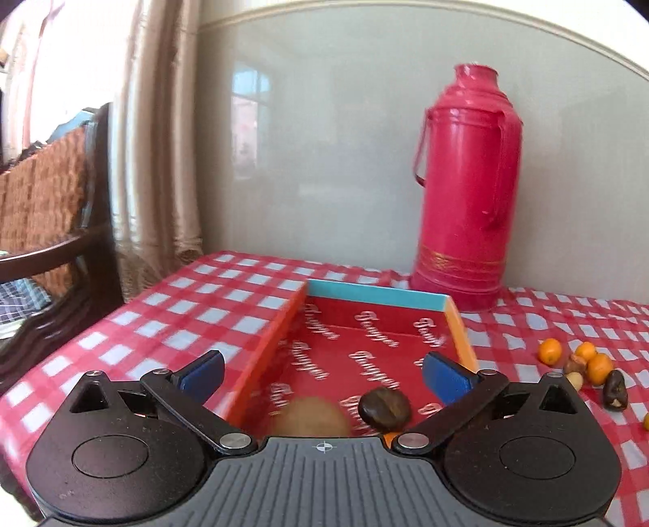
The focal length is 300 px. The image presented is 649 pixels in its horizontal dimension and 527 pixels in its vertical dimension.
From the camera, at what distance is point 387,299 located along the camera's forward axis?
330 millimetres

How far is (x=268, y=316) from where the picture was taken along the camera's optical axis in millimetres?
370

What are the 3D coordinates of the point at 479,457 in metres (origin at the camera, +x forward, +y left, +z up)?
(0.049, -0.033, -0.041)

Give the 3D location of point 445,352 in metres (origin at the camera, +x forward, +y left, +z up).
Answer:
(0.289, -0.126, -0.092)

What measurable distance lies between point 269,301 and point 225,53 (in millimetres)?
539

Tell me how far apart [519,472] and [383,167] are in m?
0.519

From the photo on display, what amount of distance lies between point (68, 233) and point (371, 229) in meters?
0.691

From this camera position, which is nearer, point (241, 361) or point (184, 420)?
point (184, 420)

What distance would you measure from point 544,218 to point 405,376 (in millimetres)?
420

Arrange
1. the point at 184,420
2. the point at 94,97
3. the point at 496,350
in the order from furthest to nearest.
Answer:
the point at 94,97, the point at 496,350, the point at 184,420

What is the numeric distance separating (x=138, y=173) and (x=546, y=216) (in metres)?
0.769

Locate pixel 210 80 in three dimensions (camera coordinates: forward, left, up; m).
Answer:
(0.541, 0.245, 0.402)

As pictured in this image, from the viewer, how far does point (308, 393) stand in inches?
9.62

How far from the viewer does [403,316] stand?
12.99 inches

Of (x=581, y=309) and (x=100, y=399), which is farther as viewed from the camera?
(x=581, y=309)

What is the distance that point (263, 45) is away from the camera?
492 millimetres

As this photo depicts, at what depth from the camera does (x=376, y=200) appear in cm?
53.1

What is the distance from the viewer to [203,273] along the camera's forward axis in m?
0.486

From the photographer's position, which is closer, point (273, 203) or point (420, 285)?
point (420, 285)

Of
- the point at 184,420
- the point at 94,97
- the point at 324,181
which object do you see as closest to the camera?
the point at 184,420

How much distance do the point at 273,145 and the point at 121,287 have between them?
45.5 centimetres

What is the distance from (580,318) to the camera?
1.179 feet

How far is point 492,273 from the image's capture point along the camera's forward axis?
37.8 cm
